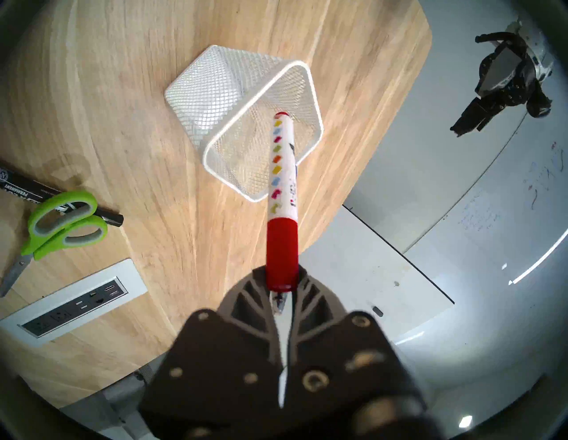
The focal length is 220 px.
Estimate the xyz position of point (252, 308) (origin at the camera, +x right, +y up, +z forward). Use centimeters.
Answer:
(-1.1, -3.5, 7.8)

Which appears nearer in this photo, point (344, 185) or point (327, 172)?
point (327, 172)

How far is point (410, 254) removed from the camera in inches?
81.92

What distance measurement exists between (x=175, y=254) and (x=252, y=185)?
0.766ft

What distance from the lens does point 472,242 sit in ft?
5.321

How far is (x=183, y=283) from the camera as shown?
1.468ft

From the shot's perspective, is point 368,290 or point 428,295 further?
point 368,290

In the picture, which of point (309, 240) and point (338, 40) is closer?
point (338, 40)

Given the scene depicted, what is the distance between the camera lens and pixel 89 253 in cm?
23.4

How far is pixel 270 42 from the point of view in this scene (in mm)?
217

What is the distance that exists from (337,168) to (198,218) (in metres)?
0.423

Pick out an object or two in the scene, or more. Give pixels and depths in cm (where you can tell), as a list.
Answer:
- marker (283, 172): 13.2 cm
- holder (216, 91)
- power outlet plate (76, 303): 25.9 cm

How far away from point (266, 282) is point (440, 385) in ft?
12.162

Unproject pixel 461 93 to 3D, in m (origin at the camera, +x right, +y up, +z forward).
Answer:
(1.335, 0.897, 1.322)

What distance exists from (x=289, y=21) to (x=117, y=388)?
94.65 inches

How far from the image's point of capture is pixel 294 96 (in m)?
0.175

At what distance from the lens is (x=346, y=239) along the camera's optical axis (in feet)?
7.436

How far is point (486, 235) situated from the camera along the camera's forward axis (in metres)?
1.521
